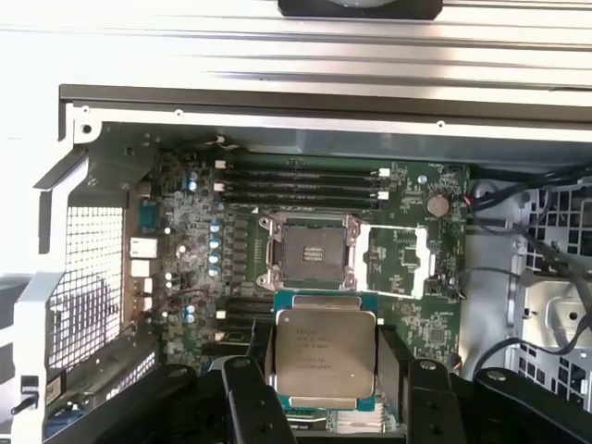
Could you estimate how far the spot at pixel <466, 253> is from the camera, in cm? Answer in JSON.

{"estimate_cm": 36.1}

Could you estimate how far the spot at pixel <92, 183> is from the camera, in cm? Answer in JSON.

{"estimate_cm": 23.1}

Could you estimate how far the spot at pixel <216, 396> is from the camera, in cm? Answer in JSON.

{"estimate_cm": 10.1}

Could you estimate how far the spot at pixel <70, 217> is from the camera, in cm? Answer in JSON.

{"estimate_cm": 23.8}

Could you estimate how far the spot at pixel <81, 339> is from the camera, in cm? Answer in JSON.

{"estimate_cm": 25.3}

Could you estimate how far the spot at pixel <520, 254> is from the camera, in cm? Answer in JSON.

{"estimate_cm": 35.5}

